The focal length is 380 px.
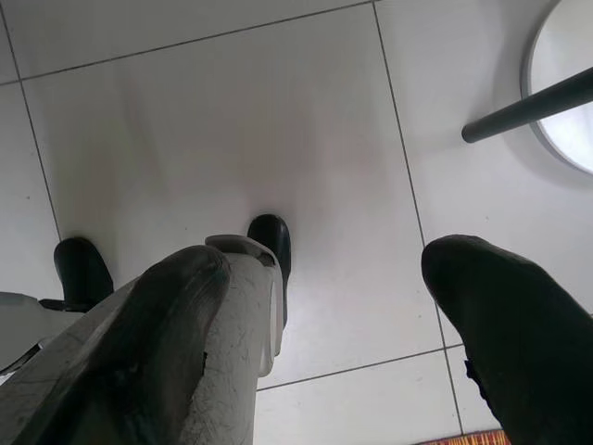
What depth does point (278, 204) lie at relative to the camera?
2.013ft

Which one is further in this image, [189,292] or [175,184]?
[175,184]

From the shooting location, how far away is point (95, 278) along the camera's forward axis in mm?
604

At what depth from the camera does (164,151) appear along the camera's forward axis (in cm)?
60.9

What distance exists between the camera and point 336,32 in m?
0.593

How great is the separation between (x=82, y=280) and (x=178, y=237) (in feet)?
0.537

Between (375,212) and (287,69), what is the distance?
0.270 meters

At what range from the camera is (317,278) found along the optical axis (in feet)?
2.019

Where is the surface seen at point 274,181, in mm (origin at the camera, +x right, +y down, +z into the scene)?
(-35, -59, 611)

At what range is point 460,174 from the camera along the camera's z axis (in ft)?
1.977

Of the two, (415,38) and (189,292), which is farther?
(415,38)

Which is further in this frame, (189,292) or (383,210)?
(383,210)

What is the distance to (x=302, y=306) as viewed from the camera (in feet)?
2.035

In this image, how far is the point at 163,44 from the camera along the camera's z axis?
589mm

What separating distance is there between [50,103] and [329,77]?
1.486 ft

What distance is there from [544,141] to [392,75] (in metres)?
0.258

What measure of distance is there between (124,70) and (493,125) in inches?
22.24

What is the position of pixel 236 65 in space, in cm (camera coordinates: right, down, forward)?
(-9.4, -24.0, 59.2)

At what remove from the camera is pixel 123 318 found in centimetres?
6.5

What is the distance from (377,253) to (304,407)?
0.943 ft

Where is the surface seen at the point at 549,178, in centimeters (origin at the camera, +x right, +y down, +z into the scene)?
(40.8, -6.3, 60.2)
